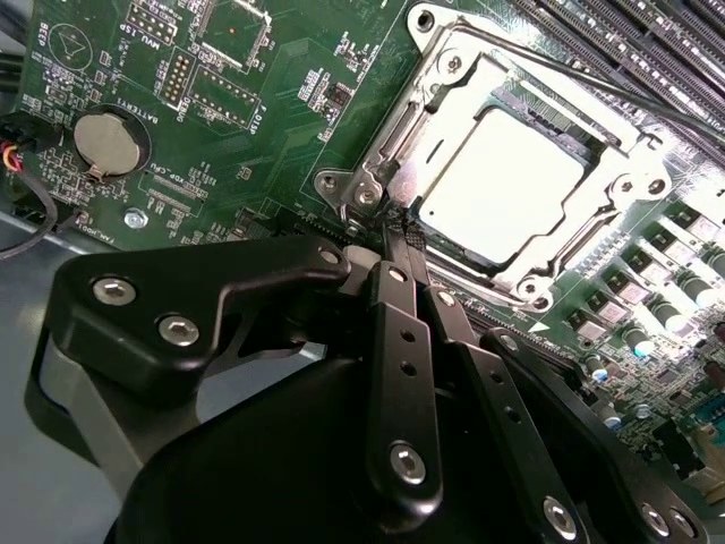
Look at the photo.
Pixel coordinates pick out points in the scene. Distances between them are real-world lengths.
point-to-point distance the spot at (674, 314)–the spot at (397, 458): 15.3 cm
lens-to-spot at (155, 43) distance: 12.9 cm
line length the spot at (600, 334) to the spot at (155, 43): 19.1 cm
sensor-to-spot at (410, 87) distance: 12.9 cm
